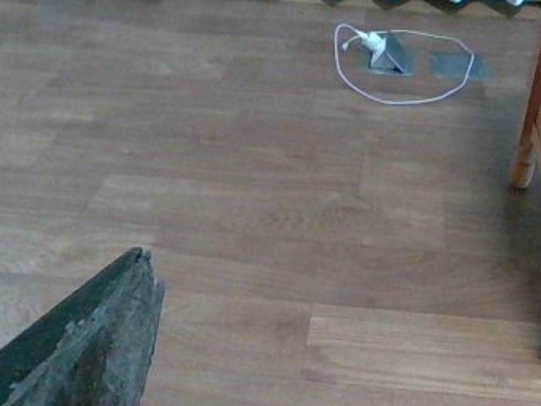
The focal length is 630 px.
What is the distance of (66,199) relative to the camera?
1.014 metres

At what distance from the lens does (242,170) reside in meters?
1.051

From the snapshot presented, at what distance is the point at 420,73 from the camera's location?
1294mm

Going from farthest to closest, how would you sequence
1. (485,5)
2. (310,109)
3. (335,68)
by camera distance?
(485,5)
(335,68)
(310,109)

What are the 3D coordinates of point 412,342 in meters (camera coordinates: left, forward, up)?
(-0.173, 0.761, -0.168)

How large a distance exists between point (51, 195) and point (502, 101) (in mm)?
840

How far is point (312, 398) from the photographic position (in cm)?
71.2

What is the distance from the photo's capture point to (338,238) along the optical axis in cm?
91.3

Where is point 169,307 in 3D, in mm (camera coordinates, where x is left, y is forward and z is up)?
(126, 833, -131)

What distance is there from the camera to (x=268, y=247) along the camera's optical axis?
907 mm

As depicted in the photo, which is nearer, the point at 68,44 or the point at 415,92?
the point at 415,92

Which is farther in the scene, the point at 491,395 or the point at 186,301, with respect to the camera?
the point at 186,301

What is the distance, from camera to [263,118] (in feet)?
3.835

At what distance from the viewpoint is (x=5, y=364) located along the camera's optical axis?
7.7cm

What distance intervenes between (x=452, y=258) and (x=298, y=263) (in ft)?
0.709

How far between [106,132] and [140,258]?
1.094 m

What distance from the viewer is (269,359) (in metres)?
0.757

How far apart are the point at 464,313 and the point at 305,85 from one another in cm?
63.0

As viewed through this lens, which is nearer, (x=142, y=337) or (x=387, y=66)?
(x=142, y=337)

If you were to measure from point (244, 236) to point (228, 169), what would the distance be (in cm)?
16.9

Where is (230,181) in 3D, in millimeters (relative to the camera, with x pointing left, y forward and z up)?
(62, 1030, 36)

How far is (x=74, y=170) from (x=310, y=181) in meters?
0.387

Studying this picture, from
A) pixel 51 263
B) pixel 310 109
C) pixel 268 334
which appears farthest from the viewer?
pixel 310 109
